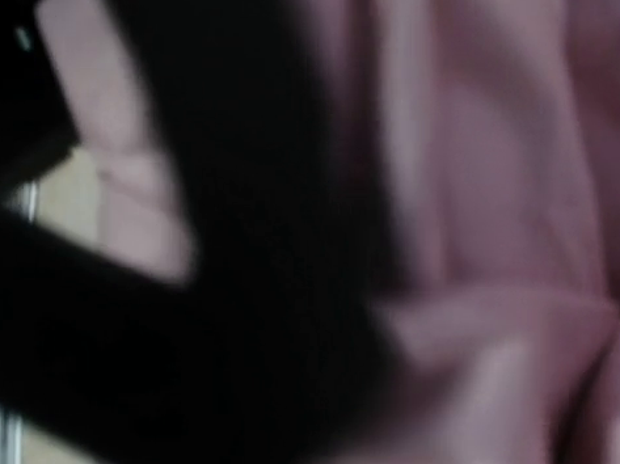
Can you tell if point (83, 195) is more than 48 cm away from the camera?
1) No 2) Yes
1
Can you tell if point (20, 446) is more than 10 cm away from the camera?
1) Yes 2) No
1
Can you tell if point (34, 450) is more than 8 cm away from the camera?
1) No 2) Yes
2
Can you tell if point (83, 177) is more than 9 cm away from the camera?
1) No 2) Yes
2
